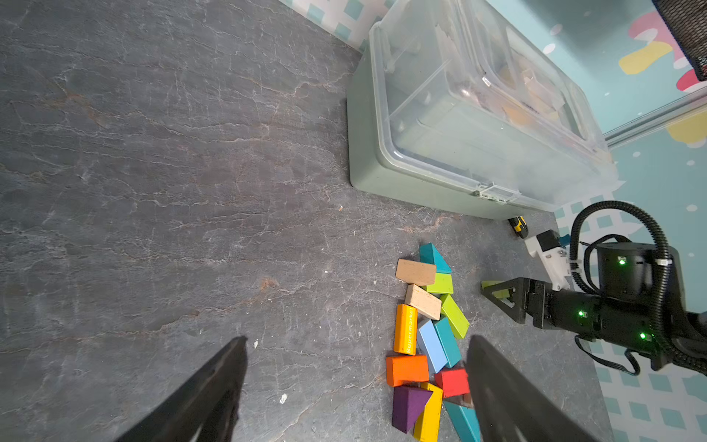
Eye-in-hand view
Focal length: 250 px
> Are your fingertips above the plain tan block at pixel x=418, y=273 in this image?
No.
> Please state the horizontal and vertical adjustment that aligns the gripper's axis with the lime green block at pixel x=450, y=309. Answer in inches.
In the tool frame, pointing the fingers straight at the lime green block at pixel x=450, y=309 calls for a shift of 5.9 in to the right and 8.5 in down.
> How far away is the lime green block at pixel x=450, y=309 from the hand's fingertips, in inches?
The gap between the jaw tips and the lime green block at pixel x=450, y=309 is about 13.6 in.
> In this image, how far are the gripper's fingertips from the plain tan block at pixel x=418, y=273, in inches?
The straight-line distance between the gripper tips and the plain tan block at pixel x=418, y=273 is 11.6 in.
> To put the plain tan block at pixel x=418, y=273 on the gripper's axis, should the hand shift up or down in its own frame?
For pointing at the plain tan block at pixel x=418, y=273, the required vertical shift in the end effector's frame is down.
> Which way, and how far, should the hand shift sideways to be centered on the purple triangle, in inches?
The sideways correction needed to align the end effector with the purple triangle is 2.6 in to the right.
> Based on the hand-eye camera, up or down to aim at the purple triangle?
In this camera frame, the fingers aim at the purple triangle once they move down.
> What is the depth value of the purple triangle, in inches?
The distance from the camera to the purple triangle is 11.7 in.
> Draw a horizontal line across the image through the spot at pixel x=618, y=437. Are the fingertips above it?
Yes.
